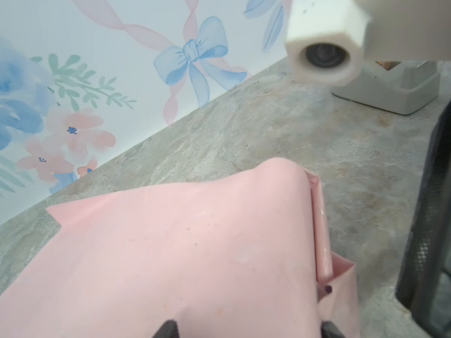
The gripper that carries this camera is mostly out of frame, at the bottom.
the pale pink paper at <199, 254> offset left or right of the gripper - 2.5 cm left.
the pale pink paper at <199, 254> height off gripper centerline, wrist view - 0.7 cm up.
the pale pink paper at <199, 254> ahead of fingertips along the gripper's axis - 3.6 cm.
